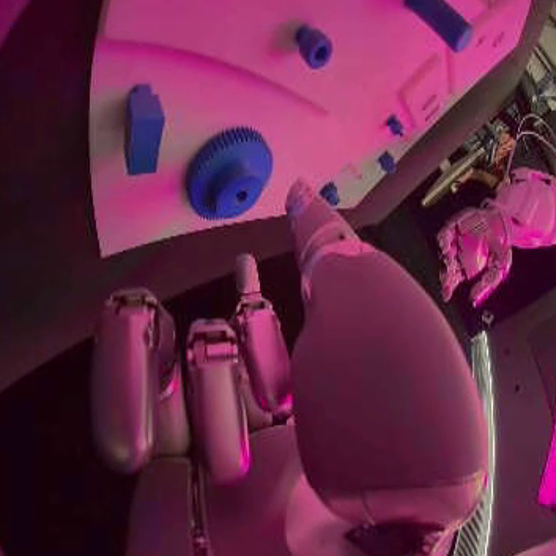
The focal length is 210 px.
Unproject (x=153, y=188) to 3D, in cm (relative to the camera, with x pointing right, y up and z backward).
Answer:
(-7.4, 4.3, -11.3)

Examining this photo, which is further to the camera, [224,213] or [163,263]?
[163,263]

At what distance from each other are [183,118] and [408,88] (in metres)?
0.19

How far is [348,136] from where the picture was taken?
18.3cm

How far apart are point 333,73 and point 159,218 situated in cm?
13.4

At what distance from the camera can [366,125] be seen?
179 millimetres

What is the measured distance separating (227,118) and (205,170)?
26 millimetres

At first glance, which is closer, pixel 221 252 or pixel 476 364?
pixel 221 252

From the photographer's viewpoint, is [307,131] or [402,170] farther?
[402,170]

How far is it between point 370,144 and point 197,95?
0.20 meters

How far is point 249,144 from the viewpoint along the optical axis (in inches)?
4.63

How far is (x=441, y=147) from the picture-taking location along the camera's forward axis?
1.210 feet

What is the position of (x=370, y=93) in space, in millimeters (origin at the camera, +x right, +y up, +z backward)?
(71, 123, -141)

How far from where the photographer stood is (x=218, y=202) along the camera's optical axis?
123mm

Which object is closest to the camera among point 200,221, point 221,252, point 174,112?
point 174,112

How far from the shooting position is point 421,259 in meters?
1.78

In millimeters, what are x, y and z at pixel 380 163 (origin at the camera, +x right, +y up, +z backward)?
(139, 133, -262)

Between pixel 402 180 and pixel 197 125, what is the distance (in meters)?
0.48

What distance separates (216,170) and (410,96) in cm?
18.8

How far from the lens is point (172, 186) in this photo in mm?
122

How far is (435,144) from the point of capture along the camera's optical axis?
1.088ft

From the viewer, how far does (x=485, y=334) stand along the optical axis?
5.965 ft

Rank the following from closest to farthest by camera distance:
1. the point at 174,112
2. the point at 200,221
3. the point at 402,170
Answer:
the point at 174,112 → the point at 200,221 → the point at 402,170
